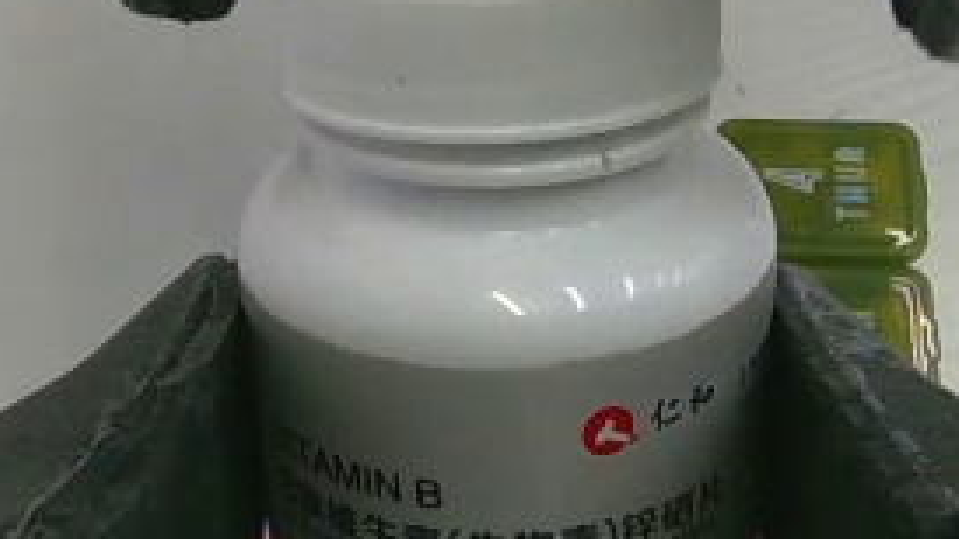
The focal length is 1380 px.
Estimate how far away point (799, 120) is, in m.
0.266
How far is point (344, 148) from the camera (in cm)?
11.3
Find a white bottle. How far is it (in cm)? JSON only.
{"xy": [509, 250], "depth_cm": 10.9}
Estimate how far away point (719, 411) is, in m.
0.118
